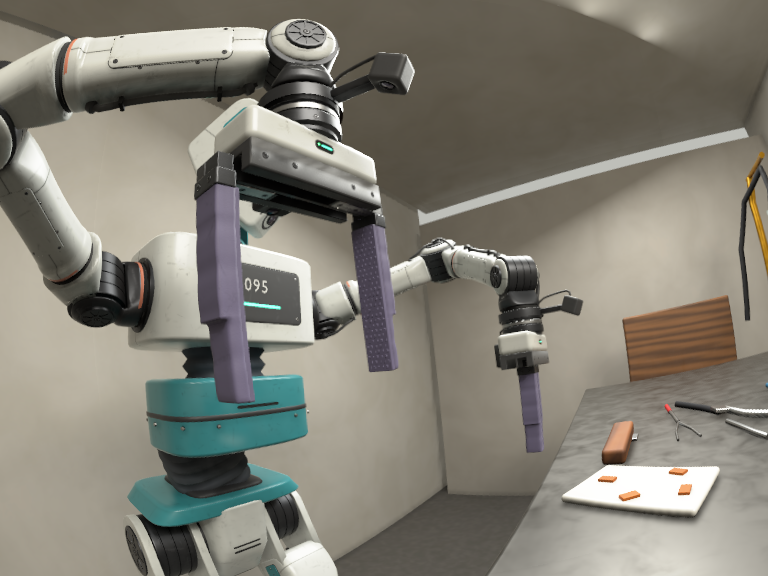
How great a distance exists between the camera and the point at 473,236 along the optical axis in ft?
8.685

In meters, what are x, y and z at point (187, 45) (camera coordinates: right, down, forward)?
(-0.153, -0.188, 0.218)

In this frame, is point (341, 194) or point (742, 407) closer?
point (341, 194)

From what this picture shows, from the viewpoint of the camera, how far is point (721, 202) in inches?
64.73

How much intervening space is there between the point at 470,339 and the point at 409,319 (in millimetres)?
465

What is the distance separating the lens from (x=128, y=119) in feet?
3.773

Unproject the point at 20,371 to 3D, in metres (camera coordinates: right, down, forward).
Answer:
(-1.090, 0.250, 0.715)

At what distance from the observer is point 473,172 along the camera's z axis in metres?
2.521

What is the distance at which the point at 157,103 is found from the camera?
1271 mm

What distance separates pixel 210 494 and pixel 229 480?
0.050 metres

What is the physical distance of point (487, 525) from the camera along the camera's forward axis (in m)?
1.814

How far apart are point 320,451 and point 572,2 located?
7.661 feet

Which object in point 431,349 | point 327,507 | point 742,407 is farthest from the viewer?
point 431,349

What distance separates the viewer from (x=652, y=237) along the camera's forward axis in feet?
6.306

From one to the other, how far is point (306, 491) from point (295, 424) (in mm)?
1228

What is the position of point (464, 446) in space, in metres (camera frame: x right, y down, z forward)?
(0.579, 1.140, 2.471)

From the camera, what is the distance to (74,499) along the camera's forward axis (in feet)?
2.442

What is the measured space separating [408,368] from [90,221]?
211.0cm

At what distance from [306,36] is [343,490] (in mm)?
1987

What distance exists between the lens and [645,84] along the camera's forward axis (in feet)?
4.892

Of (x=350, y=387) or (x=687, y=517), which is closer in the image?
(x=687, y=517)

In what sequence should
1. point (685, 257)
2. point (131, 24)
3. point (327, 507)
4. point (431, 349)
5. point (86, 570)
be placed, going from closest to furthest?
point (86, 570)
point (131, 24)
point (327, 507)
point (685, 257)
point (431, 349)

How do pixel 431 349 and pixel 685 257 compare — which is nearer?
pixel 685 257
